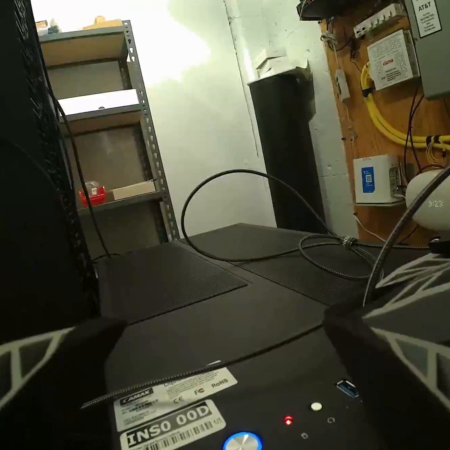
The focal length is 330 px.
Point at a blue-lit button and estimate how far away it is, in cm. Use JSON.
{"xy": [242, 446], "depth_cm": 13.8}
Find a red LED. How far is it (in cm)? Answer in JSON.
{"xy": [288, 421], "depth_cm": 14.8}
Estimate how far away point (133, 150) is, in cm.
166.4
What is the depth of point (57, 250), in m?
0.419
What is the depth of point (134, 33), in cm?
161.4
